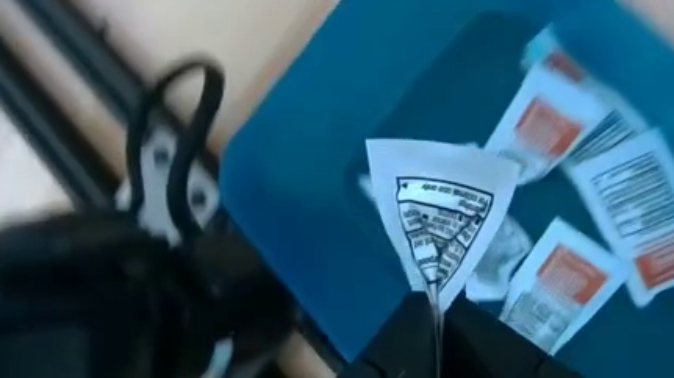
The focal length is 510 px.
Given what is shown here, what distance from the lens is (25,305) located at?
106mm

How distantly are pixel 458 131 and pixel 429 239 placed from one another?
113 mm

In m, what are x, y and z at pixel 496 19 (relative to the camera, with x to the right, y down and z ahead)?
(0.061, -0.065, 0.193)

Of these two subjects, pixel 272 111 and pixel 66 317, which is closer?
pixel 66 317

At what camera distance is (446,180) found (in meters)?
0.10

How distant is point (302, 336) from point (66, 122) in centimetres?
21.3

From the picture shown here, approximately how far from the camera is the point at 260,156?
188mm

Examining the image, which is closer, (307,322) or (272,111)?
(272,111)

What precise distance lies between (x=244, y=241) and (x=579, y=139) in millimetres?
128

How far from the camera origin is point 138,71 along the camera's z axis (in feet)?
0.98

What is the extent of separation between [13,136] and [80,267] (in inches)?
11.10

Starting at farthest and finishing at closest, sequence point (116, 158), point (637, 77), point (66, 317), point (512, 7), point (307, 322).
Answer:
point (116, 158)
point (307, 322)
point (512, 7)
point (637, 77)
point (66, 317)

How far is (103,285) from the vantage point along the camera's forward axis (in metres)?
0.12

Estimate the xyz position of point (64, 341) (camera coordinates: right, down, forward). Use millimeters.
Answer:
(-54, 31, 104)

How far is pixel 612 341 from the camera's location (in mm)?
172

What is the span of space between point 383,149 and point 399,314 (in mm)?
33

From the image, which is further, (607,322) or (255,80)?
(255,80)

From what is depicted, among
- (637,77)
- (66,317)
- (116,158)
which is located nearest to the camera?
(66,317)

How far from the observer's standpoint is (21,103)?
33.7cm

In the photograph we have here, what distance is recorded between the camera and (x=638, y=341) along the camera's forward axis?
16.9 cm

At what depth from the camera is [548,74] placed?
0.18 meters

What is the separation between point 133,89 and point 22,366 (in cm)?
21.1

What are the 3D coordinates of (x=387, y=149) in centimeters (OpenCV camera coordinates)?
(1.0, -0.8, 10.3)
